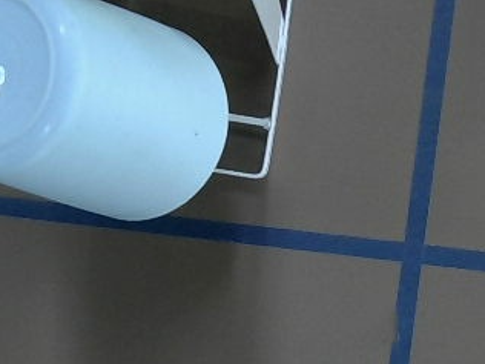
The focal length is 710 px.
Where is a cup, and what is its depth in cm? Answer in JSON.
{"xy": [59, 95], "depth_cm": 18.9}
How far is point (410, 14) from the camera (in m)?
0.345
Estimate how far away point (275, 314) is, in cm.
35.3
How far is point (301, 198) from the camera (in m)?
0.350
